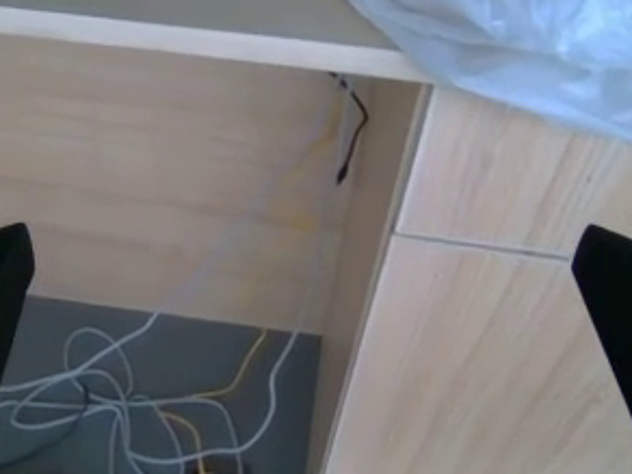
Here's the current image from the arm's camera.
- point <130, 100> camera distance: 1.007 metres
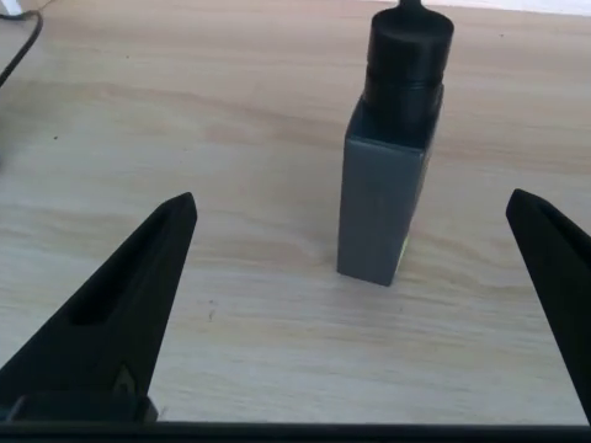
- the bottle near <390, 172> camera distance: 0.160 metres
